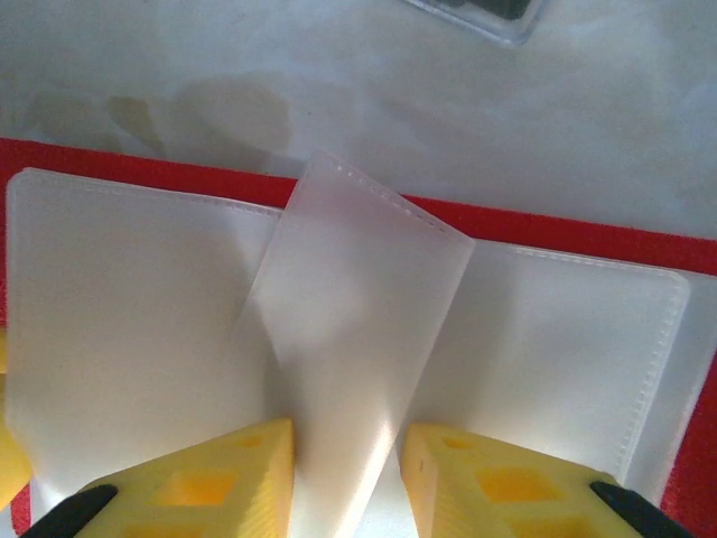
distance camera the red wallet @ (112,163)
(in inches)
3.6 inches
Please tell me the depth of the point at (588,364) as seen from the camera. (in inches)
3.4 inches
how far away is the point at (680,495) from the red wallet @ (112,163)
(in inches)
5.2 inches
